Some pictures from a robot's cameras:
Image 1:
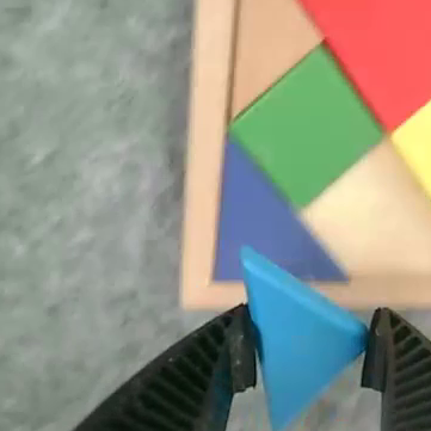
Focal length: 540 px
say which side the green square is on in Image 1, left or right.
right
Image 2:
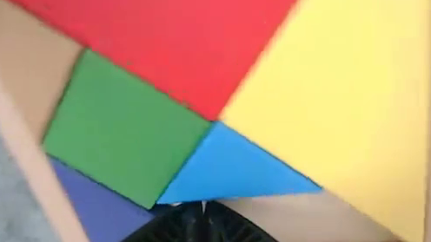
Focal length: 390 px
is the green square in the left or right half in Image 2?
left
